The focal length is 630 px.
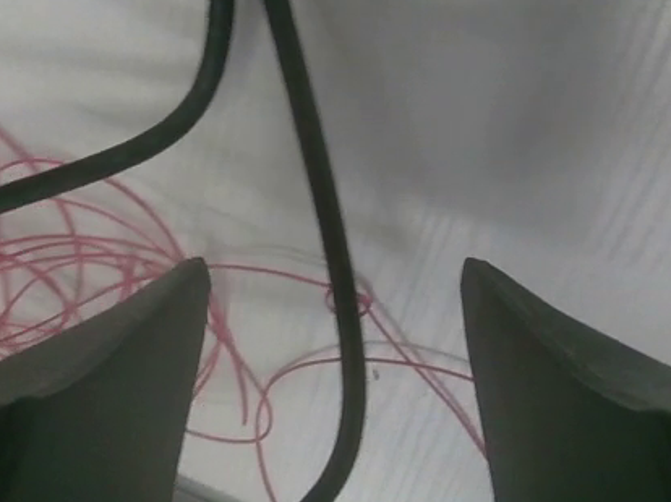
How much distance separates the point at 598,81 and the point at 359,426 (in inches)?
5.21

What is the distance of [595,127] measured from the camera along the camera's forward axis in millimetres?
148

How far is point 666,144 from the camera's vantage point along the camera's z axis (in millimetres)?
146

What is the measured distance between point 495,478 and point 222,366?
119 millimetres

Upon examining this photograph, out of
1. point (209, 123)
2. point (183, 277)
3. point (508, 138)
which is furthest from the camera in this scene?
point (209, 123)

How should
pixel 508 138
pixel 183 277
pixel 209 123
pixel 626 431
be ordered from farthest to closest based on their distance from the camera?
pixel 209 123
pixel 508 138
pixel 183 277
pixel 626 431

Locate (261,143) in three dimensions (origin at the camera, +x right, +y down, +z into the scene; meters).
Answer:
(-0.021, -0.030, 0.175)

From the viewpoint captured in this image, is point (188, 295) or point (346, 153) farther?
point (346, 153)

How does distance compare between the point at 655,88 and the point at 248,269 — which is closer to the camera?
the point at 655,88

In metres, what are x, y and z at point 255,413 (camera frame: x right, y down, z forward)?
(-0.028, 0.057, 0.228)

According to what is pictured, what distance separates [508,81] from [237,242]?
92 millimetres

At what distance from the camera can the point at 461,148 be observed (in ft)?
0.525

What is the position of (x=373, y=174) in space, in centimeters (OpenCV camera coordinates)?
(1.0, -2.1, 17.0)

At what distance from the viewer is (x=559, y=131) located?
0.151m

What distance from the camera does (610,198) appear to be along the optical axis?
156 millimetres

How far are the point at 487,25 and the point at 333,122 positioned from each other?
0.151ft

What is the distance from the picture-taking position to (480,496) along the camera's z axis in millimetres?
217

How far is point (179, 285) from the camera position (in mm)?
128

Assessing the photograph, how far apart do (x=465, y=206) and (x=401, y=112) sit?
1.20 inches

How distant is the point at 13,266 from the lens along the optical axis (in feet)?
0.742

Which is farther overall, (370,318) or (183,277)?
(370,318)

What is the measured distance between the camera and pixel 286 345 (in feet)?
0.684

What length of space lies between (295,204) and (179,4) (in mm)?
63
